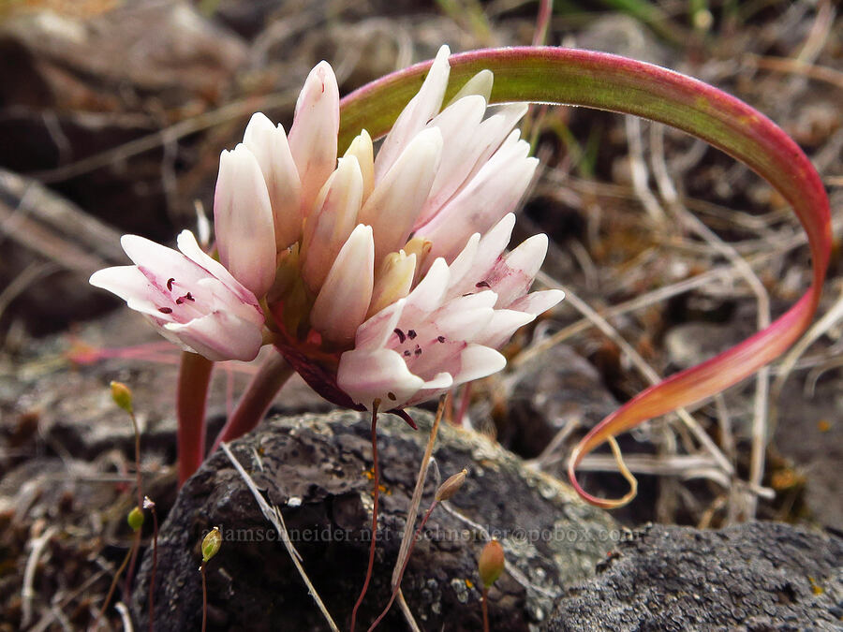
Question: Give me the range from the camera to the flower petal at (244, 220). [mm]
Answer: 71 mm

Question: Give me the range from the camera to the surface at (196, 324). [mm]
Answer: 68 mm

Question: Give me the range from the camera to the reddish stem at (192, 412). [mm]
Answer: 88 mm

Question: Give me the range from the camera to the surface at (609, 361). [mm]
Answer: 126 mm

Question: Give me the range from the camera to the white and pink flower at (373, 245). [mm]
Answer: 71 mm

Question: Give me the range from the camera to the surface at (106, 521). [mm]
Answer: 104 mm

